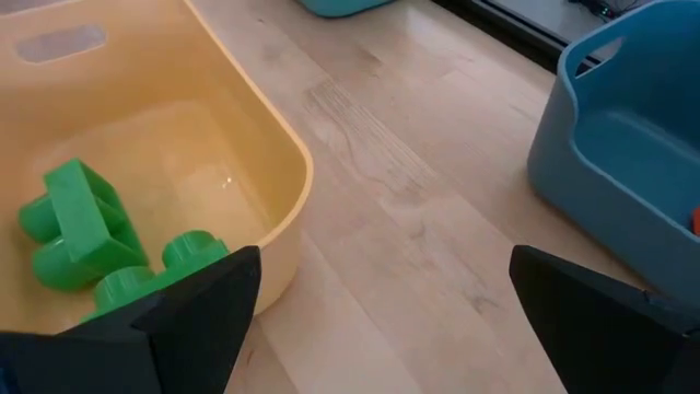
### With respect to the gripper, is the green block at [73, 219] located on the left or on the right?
left

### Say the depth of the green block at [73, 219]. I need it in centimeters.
16.1 cm

